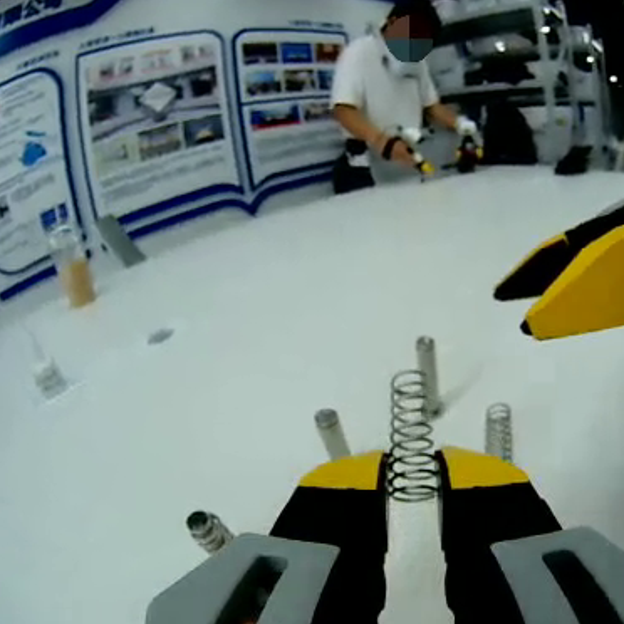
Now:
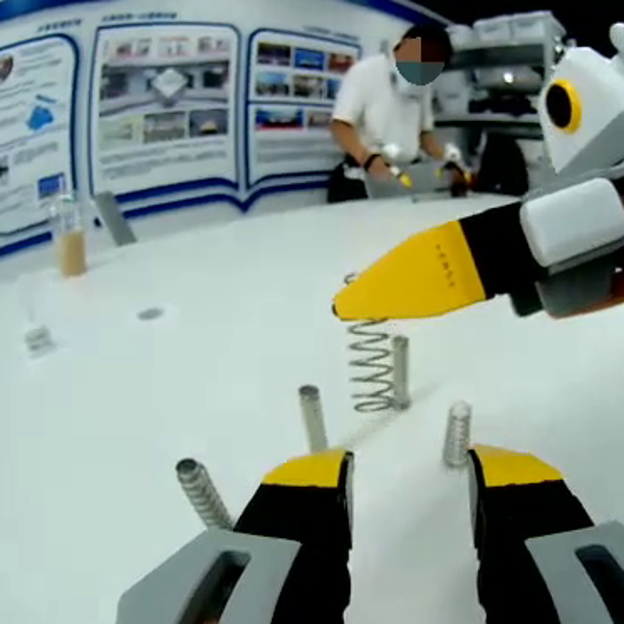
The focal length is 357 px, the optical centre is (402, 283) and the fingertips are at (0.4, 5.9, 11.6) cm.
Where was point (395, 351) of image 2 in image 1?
[421, 355]
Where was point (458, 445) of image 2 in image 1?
[500, 447]
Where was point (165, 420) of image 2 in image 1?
[183, 447]
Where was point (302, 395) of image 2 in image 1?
[319, 422]
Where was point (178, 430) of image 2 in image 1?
[196, 461]
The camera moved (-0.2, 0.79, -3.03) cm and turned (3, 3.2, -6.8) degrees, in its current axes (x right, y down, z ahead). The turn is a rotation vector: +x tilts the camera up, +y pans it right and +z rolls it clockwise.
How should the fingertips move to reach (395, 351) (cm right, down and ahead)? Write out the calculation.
Same point in image 1: (421, 355)
Lens distortion: small
With the camera's turn undone = (421, 355) rotated by (-3, -3.2, 6.8) degrees = (391, 375)
Parallax in y = 375 - 351 = 24 px
Pixels from centre = 375 - 283 = 92 px
Depth = (focal length * move down - pixels from centre * move ahead) / parallax = (357 * 0.79 - 92 * (-3.03)) / 24 = (282.03 - (-278.76)) / 24 = 560.79 / 24 = 23.4 cm
Right of the camera = (x - centre x) * depth / focal length = (395 - 402) * 23.4 / 357 = -0.5 cm
Down from the camera = (y - centre y) * depth / focal length = (351 - 283) * 23.4 / 357 = 4.5 cm
Offset = (right, down, depth) - fingertips = (-0.5, 4.5, 23.4) - (0.4, 5.9, 11.6) = (-0.9, -1.4, 11.8) cm
Would the fingertips close on that exact spot? no
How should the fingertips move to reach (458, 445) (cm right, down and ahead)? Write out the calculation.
Same point in image 1: (500, 447)
Lens distortion: too large to triangulate
Depth ≈ 21.1 cm
Right of the camera ≈ 3.6 cm
Down from the camera ≈ 10.4 cm
Offset = (right, down, depth) - fingertips = (3.6, 10.4, 21.1) - (0.4, 5.9, 11.6) = (3.2, 4.5, 9.5) cm
Would the fingertips close on that exact spot? no
